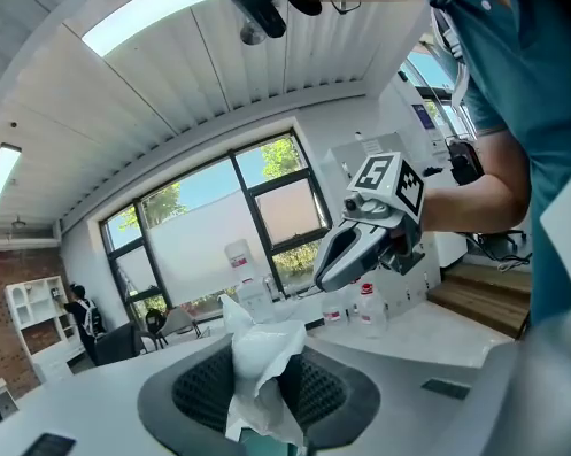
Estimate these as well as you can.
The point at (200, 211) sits 9.2 ft from the camera.
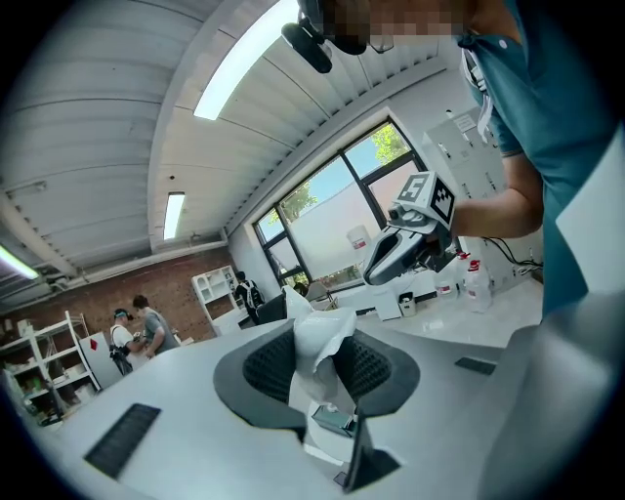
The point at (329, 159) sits 8.8 ft from the camera.
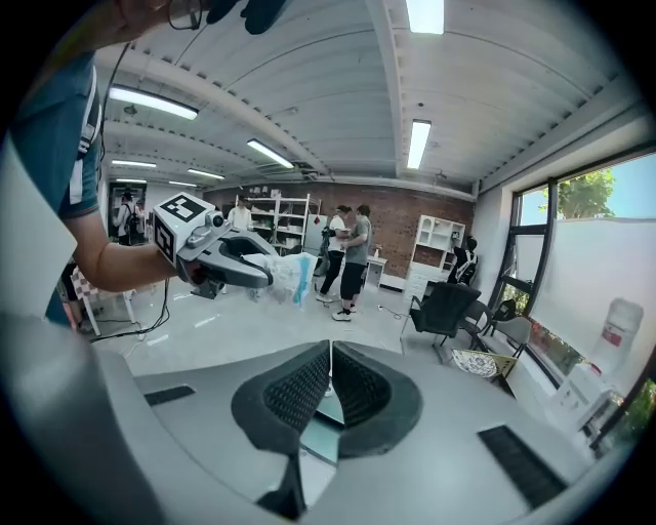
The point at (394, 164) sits 11.7 ft from the camera.
